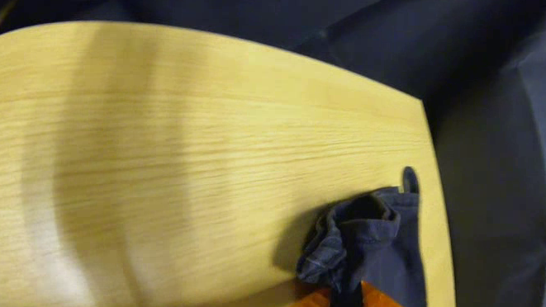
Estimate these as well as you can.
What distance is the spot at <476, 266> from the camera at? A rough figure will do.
It's about 0.31 m away.
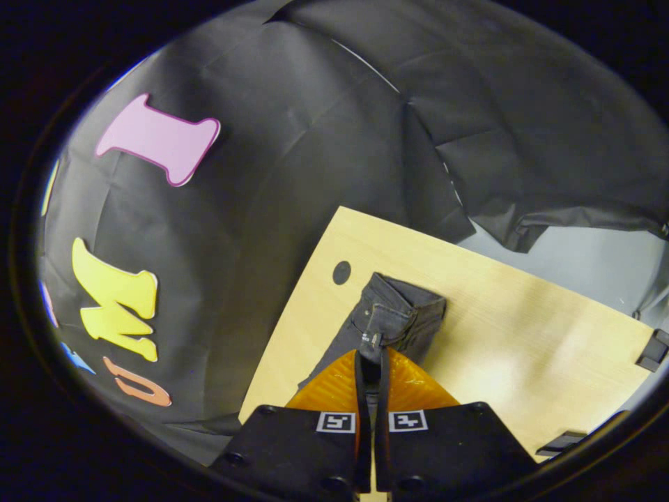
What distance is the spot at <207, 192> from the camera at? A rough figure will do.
It's about 0.41 m away.
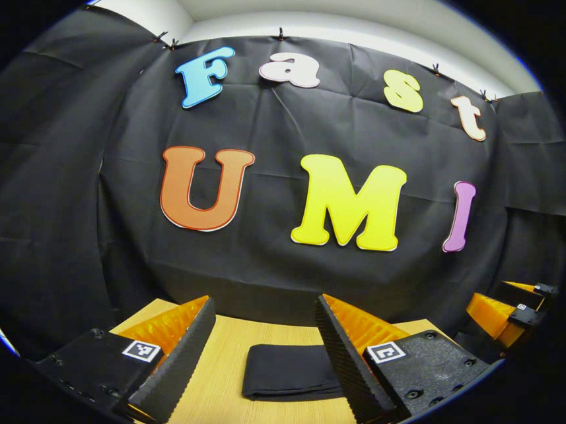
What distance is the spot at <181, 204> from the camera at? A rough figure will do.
It's about 0.61 m away.
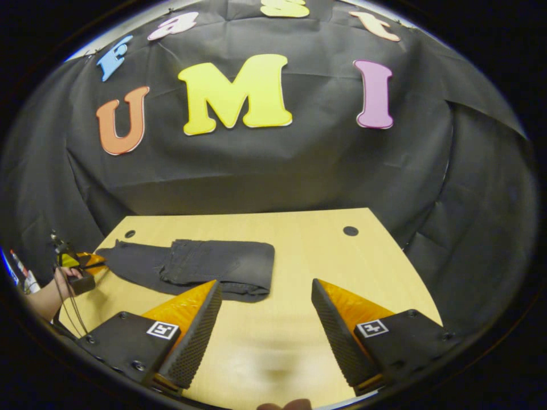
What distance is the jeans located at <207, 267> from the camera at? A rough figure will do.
It's about 0.41 m away.
